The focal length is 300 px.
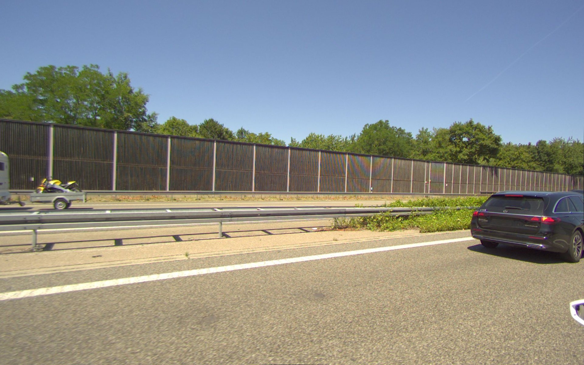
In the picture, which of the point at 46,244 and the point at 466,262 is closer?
the point at 466,262

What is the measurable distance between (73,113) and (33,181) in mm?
18193

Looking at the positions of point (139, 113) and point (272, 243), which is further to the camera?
point (139, 113)

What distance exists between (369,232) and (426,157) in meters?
42.0

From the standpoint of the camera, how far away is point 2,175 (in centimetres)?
1319

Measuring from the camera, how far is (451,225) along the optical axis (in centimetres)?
541

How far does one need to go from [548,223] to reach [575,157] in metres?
91.0

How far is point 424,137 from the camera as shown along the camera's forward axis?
4811 centimetres

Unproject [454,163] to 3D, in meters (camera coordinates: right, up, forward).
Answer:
(24.86, 3.14, 46.39)

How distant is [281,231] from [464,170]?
156 ft

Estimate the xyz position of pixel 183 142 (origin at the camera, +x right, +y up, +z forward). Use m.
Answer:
(-9.84, 3.63, 26.68)

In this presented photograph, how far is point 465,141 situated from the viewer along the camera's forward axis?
53.0 metres

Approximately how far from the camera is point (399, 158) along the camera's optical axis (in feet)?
135

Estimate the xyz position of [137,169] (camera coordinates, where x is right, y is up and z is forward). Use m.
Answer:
(-13.08, 1.24, 24.91)

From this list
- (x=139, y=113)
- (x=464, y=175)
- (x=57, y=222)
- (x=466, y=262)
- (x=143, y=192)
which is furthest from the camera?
(x=464, y=175)

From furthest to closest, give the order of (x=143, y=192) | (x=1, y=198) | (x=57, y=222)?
(x=143, y=192)
(x=1, y=198)
(x=57, y=222)

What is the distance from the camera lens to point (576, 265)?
19.6 ft

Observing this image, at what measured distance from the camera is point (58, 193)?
562 inches

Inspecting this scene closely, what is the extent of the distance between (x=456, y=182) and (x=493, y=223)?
47.2 metres

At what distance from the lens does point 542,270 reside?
5.51 m

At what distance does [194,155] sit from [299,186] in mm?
11666

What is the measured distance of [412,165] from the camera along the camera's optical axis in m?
42.6

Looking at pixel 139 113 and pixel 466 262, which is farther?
pixel 139 113
